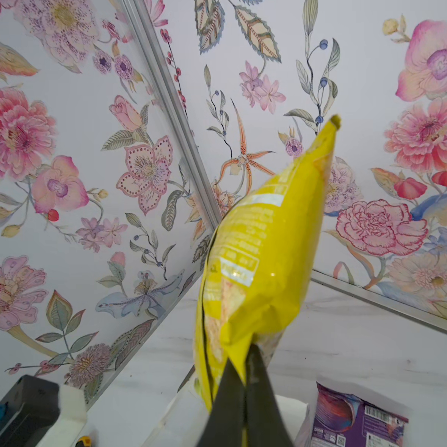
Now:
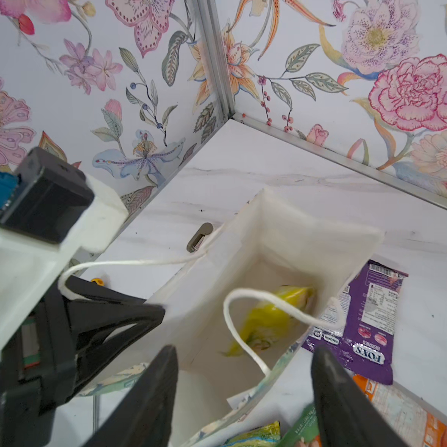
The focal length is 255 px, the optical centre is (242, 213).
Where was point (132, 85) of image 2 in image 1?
[135, 237]
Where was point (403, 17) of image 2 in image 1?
[343, 175]
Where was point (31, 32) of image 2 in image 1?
[56, 219]
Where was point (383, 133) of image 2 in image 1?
[358, 257]
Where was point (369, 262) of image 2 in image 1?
[363, 404]
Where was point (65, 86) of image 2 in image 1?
[78, 251]
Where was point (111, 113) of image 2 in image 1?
[116, 263]
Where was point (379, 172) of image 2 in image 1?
[366, 291]
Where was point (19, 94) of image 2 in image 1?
[39, 266]
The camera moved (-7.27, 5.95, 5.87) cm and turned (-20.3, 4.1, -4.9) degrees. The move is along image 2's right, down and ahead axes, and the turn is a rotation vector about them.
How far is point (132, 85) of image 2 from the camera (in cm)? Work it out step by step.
Same point in image 1: (135, 237)
Lens distortion: small, but non-square pixels can throw off triangulation
Depth by eye ≈ 51.2 cm
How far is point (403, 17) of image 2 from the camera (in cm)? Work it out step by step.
Same point in image 1: (343, 175)
Lens distortion: small, but non-square pixels can throw off triangulation
Depth by eye ≈ 37.7 cm
